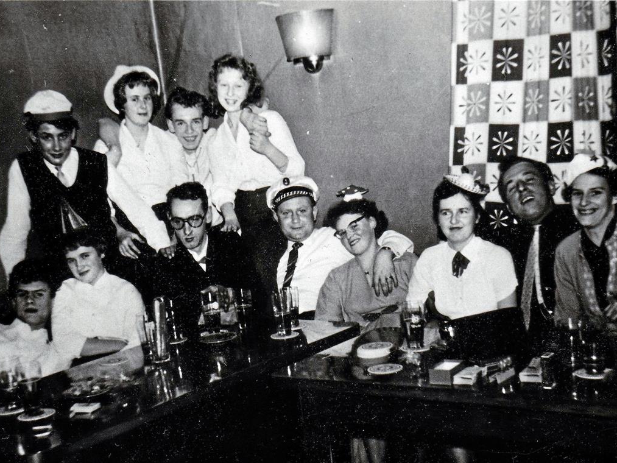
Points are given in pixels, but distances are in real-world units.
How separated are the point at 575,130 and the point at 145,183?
2.33 m

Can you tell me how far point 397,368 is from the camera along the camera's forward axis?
1.80m

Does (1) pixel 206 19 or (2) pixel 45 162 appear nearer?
(2) pixel 45 162

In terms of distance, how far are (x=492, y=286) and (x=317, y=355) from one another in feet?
3.67

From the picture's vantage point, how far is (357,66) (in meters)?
3.11

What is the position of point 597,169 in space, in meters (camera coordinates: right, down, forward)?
(1.28, -0.27, 2.48)

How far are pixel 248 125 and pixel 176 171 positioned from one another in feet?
1.77

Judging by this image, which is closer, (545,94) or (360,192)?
(545,94)

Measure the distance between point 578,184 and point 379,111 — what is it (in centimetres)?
109

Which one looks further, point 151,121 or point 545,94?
point 151,121

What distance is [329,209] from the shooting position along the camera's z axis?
133 inches

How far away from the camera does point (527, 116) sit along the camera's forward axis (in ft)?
8.60

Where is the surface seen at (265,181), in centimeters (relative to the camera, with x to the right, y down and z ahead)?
(-27, -32, 353)

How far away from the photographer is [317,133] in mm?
3323

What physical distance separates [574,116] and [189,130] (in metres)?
2.19

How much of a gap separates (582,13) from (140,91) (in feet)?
7.66

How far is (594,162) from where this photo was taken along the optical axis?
2.48m

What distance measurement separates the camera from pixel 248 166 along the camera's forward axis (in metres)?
3.57

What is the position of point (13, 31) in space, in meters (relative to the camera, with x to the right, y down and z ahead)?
(-1.38, -0.94, 2.58)

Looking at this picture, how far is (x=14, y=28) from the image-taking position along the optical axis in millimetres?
2589

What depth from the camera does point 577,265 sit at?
2584 mm
